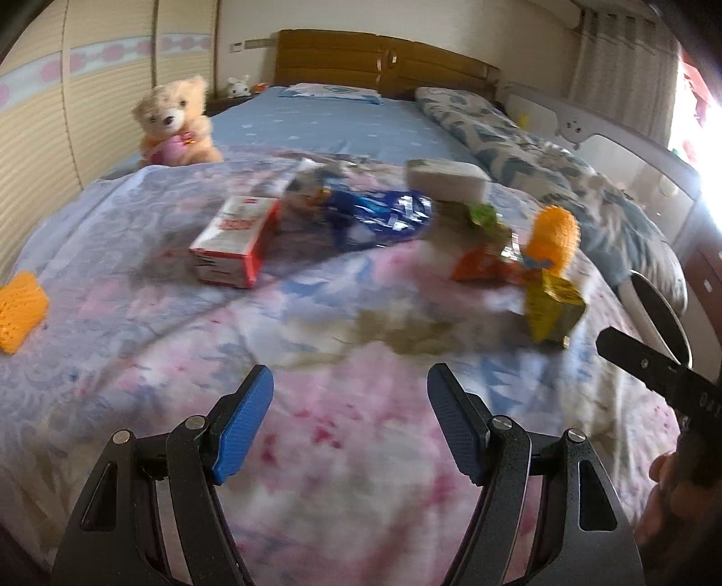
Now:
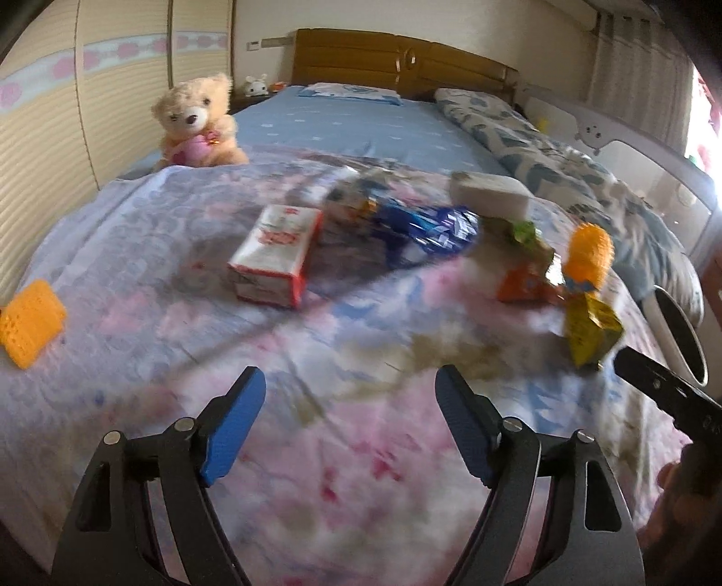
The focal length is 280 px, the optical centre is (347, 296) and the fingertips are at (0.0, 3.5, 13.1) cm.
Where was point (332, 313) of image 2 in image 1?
[281, 289]
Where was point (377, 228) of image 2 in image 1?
[326, 211]
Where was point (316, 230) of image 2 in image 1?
[271, 217]
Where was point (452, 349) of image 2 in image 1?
[400, 324]
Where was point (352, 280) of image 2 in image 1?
[306, 262]
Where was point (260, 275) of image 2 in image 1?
[216, 257]
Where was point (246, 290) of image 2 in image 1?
[206, 273]
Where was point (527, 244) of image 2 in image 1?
[487, 228]
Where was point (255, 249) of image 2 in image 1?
[214, 234]
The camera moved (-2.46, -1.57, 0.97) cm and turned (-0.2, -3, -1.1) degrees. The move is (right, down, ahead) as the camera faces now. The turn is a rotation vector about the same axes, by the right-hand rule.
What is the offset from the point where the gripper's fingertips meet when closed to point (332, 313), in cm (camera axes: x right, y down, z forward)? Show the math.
Same point in image 1: (281, 289)
Lens distortion: small
Without the rotation = (281, 289) rotated by (0.2, 3, 1.1) degrees = (296, 287)
Shift in x = 296 - 332 = -36 px
Pixels from centre = 296 - 347 = -51 px
Depth = (focal length * move right - pixels from centre * move ahead) / shift = (280 * (-2.46) - (-51) * 0.97) / (-36) = (-688.8 - (-49.47)) / (-36) = -639.33 / (-36) = 17.8 cm
Right of the camera = (x - centre x) * depth / focal length = (332 - 347) * 17.8 / 280 = -1.0 cm
Down from the camera = (y - centre y) * depth / focal length = (313 - 296) * 17.8 / 280 = 1.1 cm
Offset = (right, down, depth) - fingertips = (-1.0, 1.1, 17.8) - (0.0, 3.5, 13.1) = (-1.0, -2.4, 4.7) cm
Between the fingers? no
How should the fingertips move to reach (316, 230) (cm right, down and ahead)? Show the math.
Same point in image 1: (271, 217)
Lens distortion: too large to triangulate
Estimated depth ~ 20.8 cm
Right of the camera = (x - centre x) * depth / focal length = (316 - 347) * 20.8 / 280 = -2.3 cm
Down from the camera = (y - centre y) * depth / focal length = (230 - 296) * 20.8 / 280 = -4.9 cm
Offset = (right, down, depth) - fingertips = (-2.3, -4.9, 20.8) - (0.0, 3.5, 13.1) = (-2.3, -8.4, 7.7) cm
Between the fingers? no
